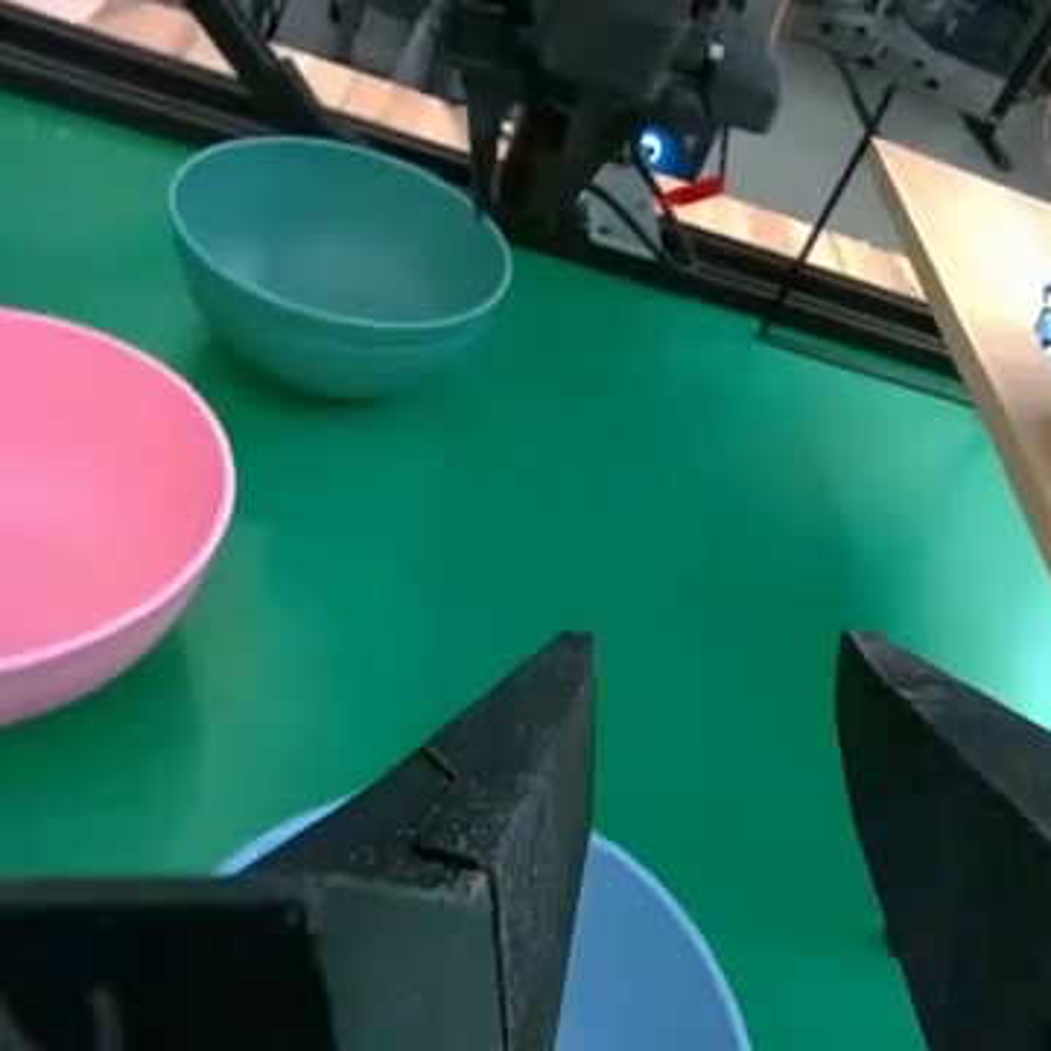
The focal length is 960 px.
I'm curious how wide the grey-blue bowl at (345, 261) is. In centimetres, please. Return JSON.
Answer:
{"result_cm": 15.2}
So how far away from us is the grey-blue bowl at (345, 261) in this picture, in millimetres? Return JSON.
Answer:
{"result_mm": 518}
